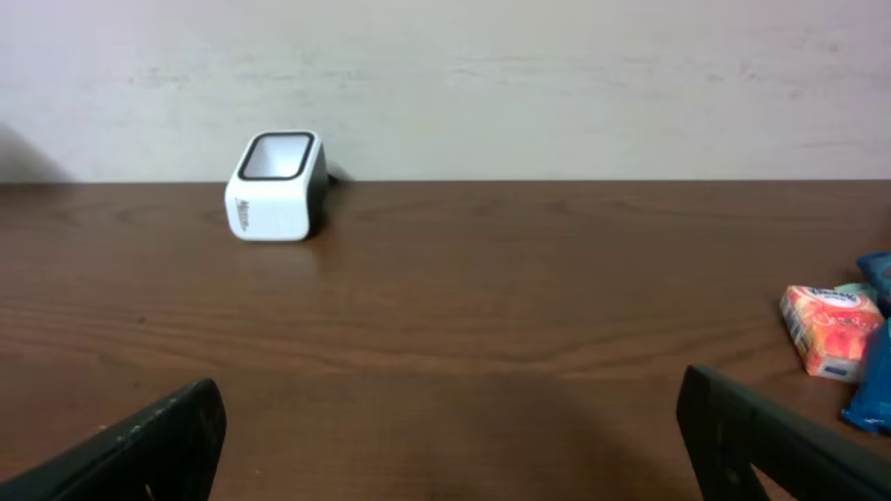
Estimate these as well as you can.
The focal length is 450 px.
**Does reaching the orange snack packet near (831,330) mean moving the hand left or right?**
right

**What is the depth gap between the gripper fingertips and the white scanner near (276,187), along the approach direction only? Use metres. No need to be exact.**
0.37 m

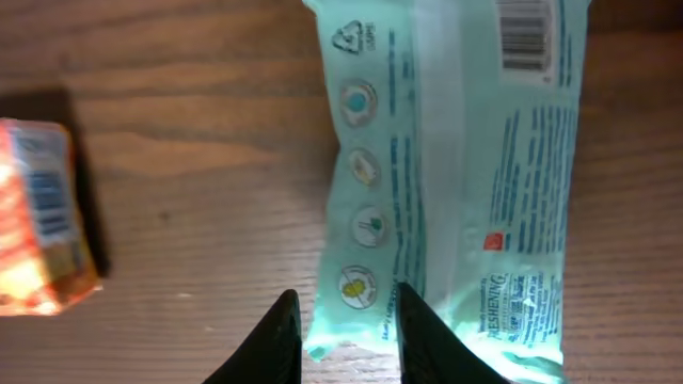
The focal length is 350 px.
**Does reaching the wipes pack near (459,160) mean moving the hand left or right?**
right

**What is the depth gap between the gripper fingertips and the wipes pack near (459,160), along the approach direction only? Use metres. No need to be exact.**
0.02 m

